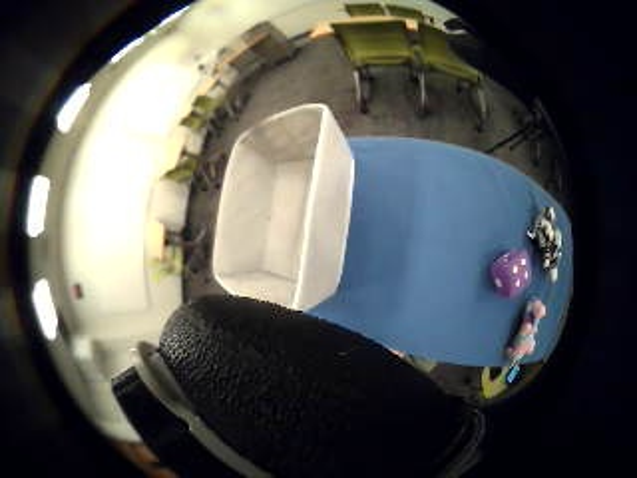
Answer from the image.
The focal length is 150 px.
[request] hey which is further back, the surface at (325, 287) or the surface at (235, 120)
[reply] surface at (235, 120)
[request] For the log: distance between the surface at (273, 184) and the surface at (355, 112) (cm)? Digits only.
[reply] 122.9
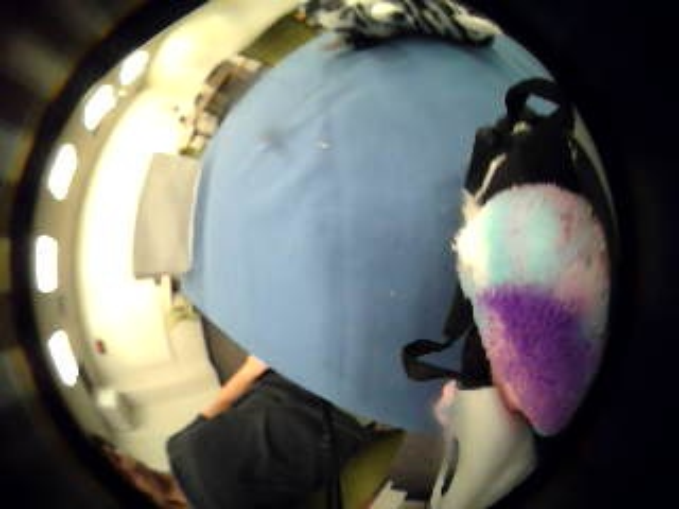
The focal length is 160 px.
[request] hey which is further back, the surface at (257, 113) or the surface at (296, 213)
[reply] surface at (257, 113)
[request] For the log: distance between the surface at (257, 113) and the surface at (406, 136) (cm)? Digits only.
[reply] 18.3
